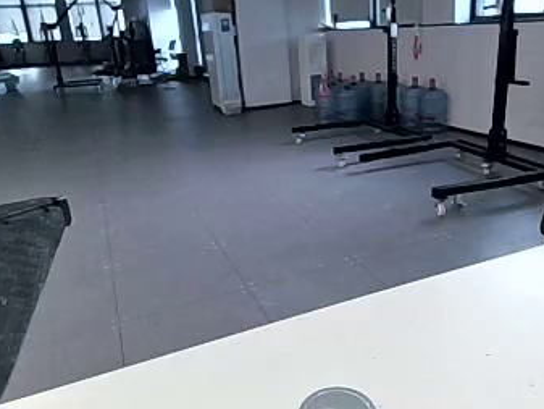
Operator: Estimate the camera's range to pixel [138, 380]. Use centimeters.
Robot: ~43.0 cm
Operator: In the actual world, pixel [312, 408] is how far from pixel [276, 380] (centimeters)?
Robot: ~4.2 cm
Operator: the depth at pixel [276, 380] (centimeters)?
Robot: ~40.8 cm
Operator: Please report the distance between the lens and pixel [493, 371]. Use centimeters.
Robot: ~39.0 cm
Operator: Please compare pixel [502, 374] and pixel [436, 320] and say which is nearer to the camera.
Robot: pixel [502, 374]
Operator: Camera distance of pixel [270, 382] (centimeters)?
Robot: ~40.9 cm
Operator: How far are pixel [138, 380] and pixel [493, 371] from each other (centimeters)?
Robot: ~29.1 cm
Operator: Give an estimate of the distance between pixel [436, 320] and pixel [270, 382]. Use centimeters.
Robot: ~16.7 cm
